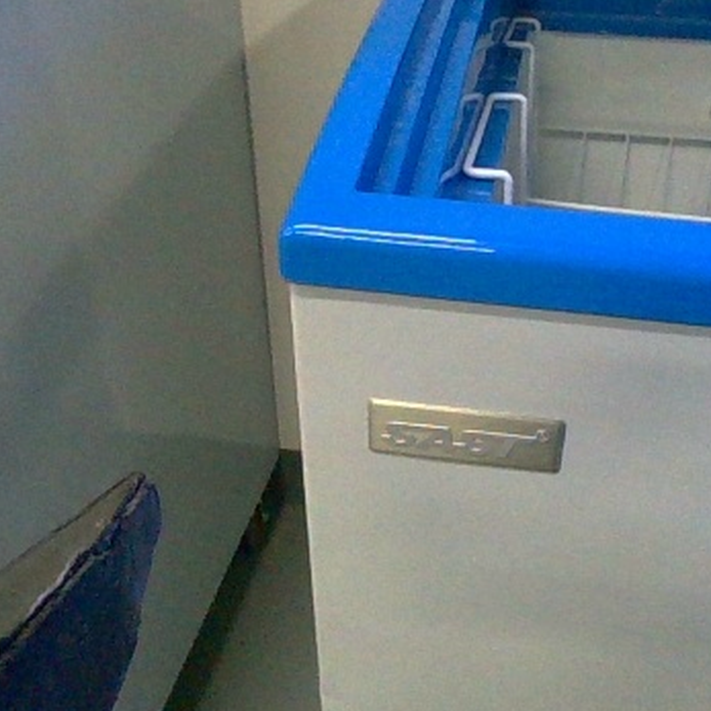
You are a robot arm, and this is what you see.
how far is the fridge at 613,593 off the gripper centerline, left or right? 75 mm to the right
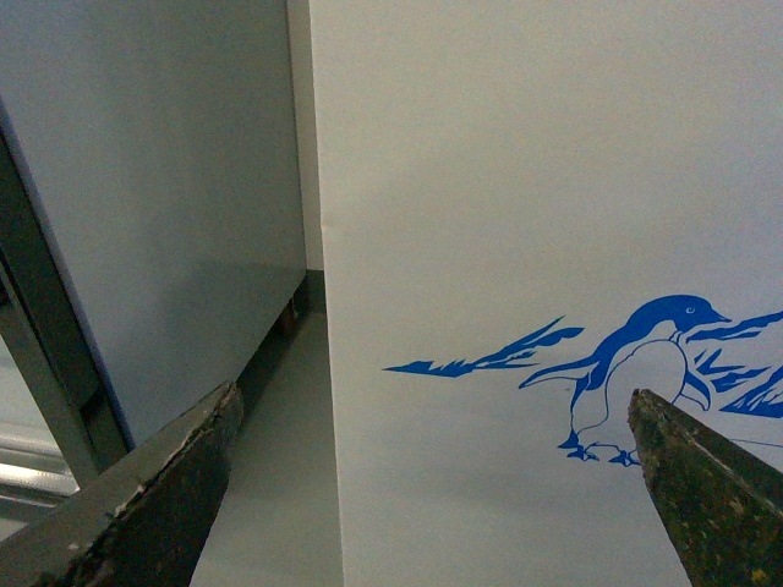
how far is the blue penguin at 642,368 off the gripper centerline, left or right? 138 mm to the right
